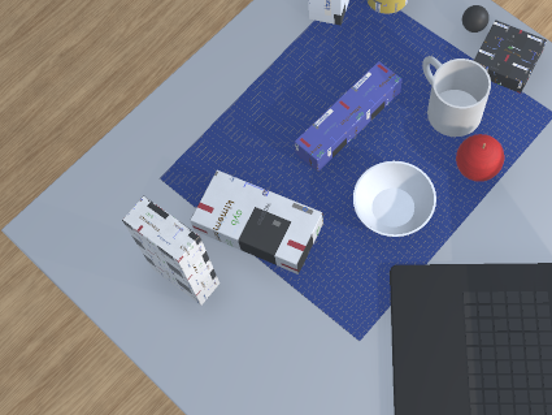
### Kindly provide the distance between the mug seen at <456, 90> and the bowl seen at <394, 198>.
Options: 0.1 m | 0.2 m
0.2 m

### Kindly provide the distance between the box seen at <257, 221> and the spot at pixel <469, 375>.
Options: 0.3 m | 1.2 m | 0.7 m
0.3 m

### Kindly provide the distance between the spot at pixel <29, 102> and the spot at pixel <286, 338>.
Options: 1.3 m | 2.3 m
1.3 m

